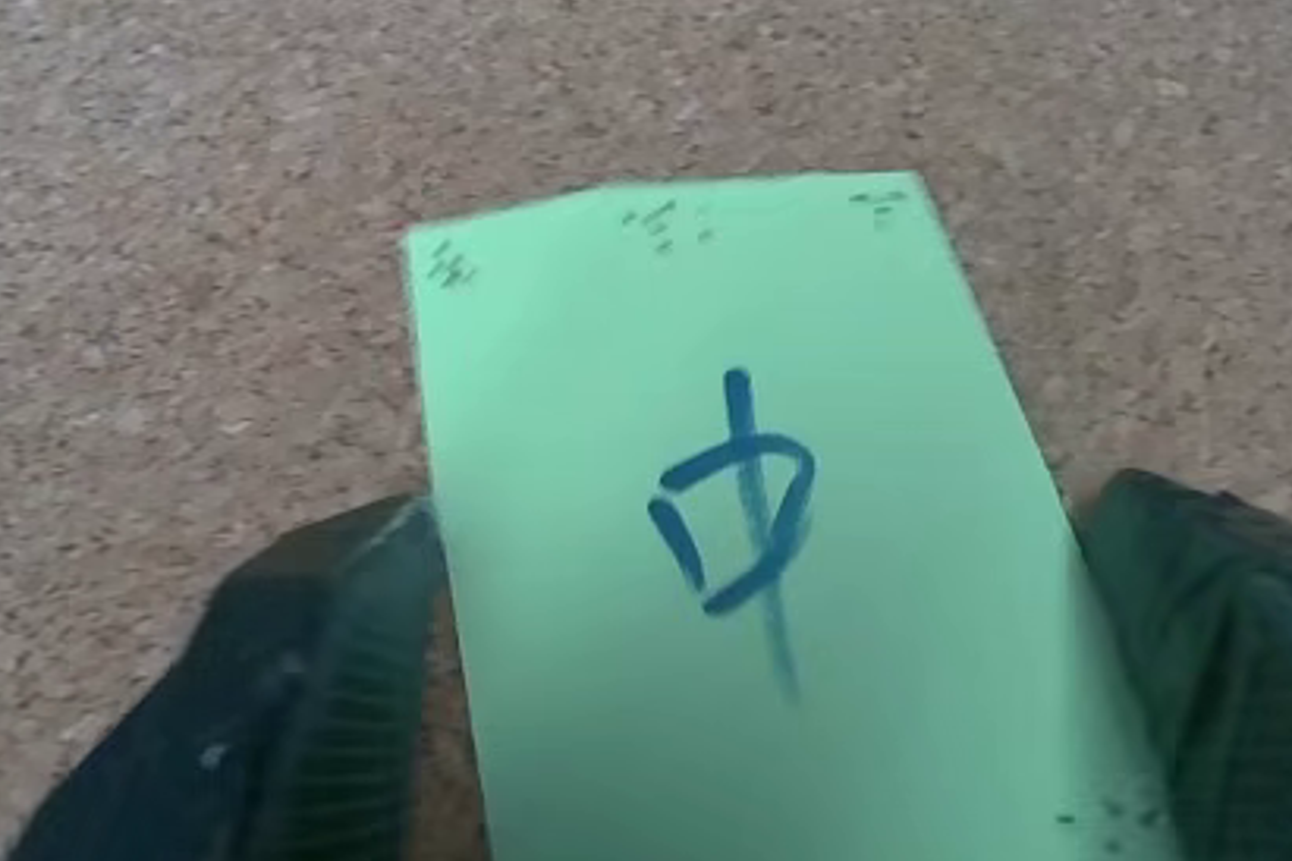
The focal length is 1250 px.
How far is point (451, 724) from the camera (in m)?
0.10
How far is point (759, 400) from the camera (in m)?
0.11
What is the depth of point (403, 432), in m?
0.11
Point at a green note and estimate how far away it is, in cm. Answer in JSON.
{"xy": [815, 752], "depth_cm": 9.5}
